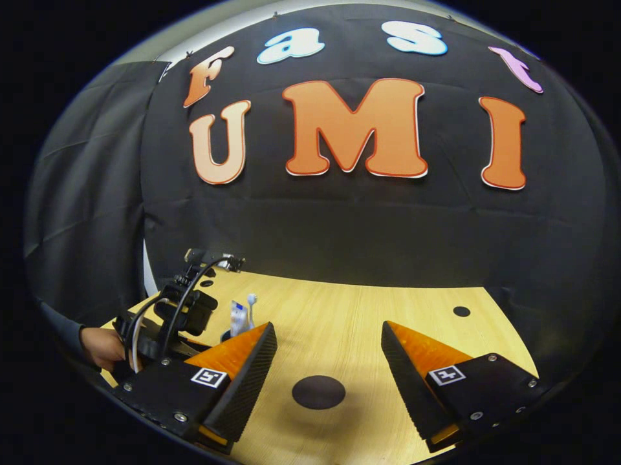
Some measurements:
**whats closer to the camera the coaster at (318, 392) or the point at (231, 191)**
The coaster at (318, 392).

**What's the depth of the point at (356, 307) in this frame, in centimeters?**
54.8 centimeters.

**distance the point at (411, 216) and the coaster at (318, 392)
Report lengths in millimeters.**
511 millimeters.

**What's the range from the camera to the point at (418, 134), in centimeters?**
40.5 centimeters.

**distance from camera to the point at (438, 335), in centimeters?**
38.3 centimeters.

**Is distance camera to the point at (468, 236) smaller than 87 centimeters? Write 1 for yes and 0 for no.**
1

